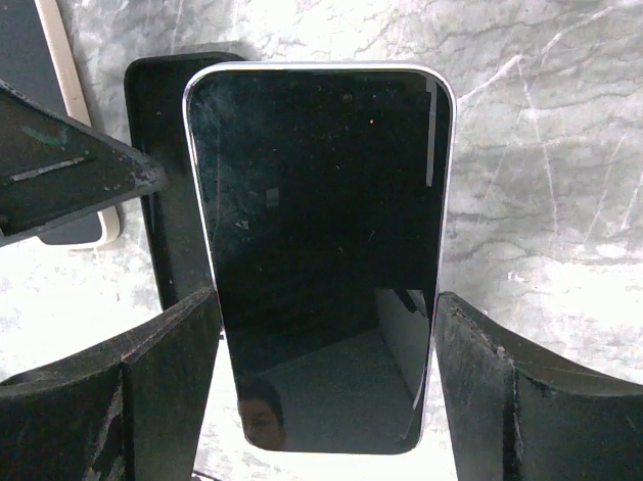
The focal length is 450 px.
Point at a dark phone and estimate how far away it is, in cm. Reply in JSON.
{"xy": [320, 142], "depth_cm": 12.1}
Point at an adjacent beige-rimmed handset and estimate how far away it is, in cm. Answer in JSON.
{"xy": [16, 33], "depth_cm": 24.9}
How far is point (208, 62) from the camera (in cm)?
21.4
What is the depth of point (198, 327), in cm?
12.2
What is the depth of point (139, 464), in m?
0.09
